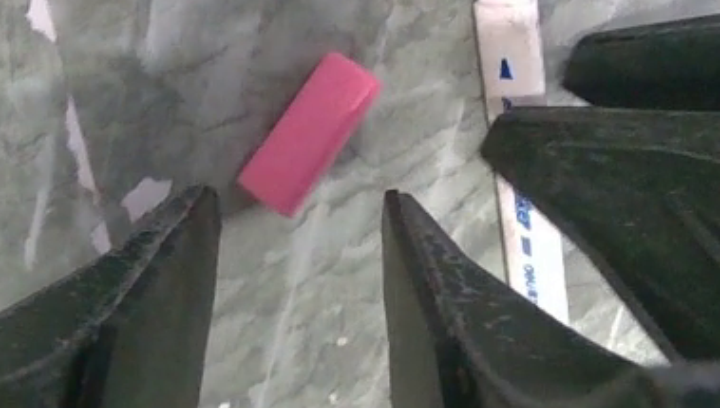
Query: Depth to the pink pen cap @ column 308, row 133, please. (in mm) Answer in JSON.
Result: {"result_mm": 148}
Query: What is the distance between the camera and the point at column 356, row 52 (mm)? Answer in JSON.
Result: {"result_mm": 155}
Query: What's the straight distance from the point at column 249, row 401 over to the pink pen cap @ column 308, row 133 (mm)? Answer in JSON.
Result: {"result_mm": 64}
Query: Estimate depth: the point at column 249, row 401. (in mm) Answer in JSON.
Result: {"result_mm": 179}
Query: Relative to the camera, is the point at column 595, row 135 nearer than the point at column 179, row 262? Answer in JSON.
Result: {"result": false}
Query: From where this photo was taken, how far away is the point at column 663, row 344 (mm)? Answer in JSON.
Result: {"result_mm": 144}
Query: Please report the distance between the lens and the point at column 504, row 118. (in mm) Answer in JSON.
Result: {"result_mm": 155}
